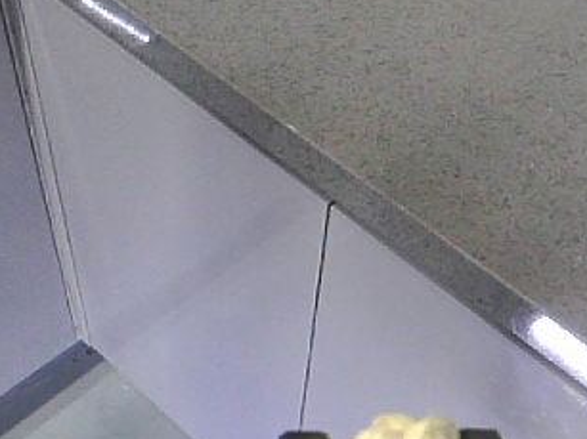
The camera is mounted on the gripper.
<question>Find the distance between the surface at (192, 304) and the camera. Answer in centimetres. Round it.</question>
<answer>Roughly 104 centimetres.</answer>
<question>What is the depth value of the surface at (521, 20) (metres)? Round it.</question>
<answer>Roughly 0.81 metres.</answer>
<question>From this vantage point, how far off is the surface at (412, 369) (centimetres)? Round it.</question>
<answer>Roughly 77 centimetres.</answer>
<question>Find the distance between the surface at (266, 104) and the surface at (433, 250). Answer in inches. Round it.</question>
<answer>Roughly 7 inches.</answer>
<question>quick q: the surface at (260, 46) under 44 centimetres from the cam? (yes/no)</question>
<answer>No.</answer>
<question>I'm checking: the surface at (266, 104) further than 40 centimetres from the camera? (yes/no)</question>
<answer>Yes.</answer>
